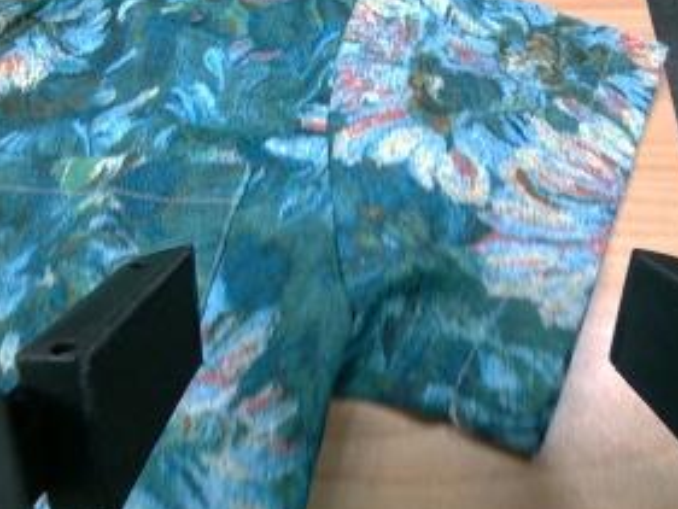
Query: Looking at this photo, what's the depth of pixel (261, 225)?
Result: Pixel (261, 225) sits about 0.162 m away.
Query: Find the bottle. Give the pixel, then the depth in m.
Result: I can't spot any bottle.
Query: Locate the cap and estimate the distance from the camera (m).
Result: This photo doesn't show any cap.
